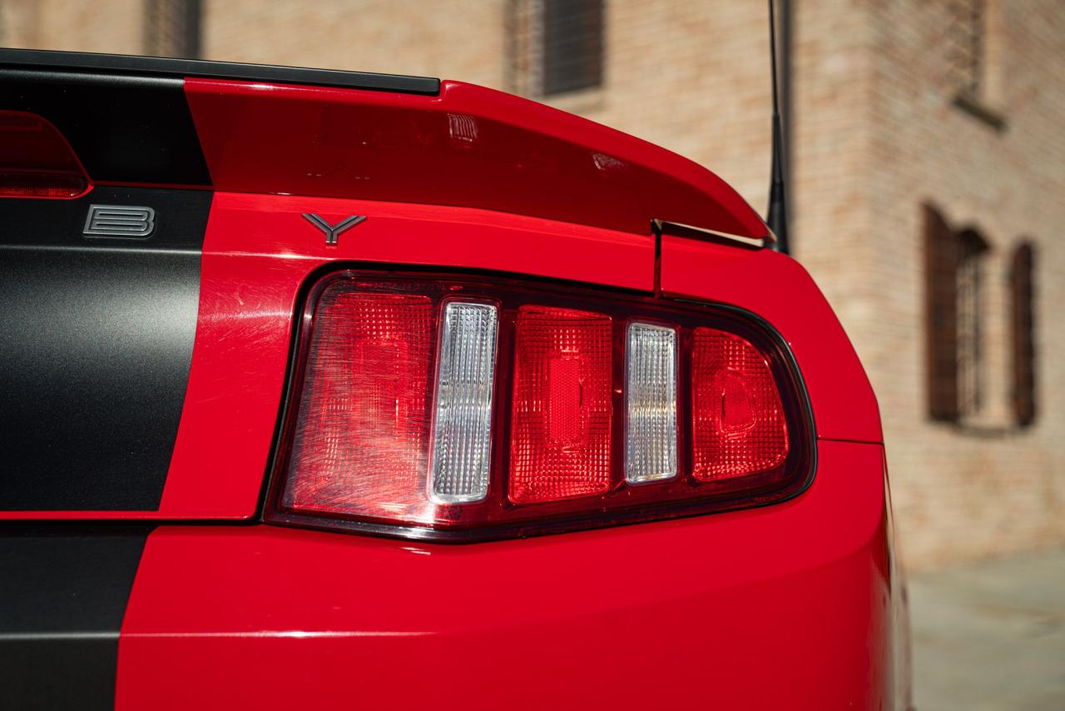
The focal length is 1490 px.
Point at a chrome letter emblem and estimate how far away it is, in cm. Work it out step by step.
Position in the image: (120, 221)
Opposite edges: (86, 221), (155, 221)
Size in pixels = 155 - 86 = 69 px
Real size: about 5.4 cm
Distance from the camera = focal length * real size / size in pixels = 1490 * 5.4 / 69 = 116.6 cm
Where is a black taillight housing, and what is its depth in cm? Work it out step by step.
Position in the image: (531, 407)
Opposite edges: (288, 407), (807, 411)
Size in pixels = sqrt((807 - 288)^2 + (411 - 407)^2) = 519 px
Real size: about 40.5 cm
Distance from the camera = focal length * real size / size in pixels = 1490 * 40.5 / 519 = 116.3 cm
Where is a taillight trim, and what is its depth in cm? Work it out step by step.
Position in the image: (504, 404)
Opposite edges: (282, 404), (810, 409)
Size in pixels = sqrt((810 - 282)^2 + (409 - 404)^2) = 528 px
Real size: about 41.6 cm
Distance from the camera = focal length * real size / size in pixels = 1490 * 41.6 / 528 = 117.4 cm
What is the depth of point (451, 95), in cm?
111.3
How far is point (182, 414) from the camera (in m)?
1.12
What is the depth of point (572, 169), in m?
1.18
